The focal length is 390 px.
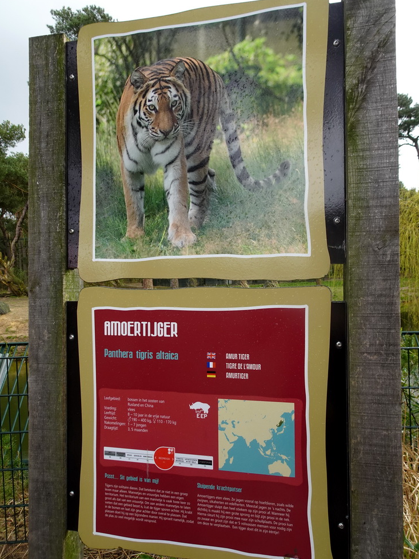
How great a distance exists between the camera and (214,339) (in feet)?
3.91

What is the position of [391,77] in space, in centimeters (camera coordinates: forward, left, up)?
(109, -51, 56)

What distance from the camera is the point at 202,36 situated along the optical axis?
3.94 feet

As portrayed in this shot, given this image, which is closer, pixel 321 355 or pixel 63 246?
pixel 321 355

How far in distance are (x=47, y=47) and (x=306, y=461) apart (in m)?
1.58

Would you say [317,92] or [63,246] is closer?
[317,92]

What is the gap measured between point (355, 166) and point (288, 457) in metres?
0.86

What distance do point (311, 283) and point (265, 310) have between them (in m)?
0.20

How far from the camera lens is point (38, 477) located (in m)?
1.33

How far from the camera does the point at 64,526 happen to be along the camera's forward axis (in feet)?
4.27

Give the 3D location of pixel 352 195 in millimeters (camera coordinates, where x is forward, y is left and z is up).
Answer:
(1115, -410, 238)

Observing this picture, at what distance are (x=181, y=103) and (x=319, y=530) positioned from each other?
1340mm

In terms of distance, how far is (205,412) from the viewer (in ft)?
3.91

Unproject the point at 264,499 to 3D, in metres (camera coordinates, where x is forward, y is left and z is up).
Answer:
(1.15, -0.16, -0.65)

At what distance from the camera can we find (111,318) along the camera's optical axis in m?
1.27

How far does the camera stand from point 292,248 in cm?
114

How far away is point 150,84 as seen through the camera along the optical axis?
1247 mm

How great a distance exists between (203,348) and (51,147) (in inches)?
33.9

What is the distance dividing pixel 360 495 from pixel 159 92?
4.42 ft

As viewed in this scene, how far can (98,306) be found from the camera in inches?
50.5
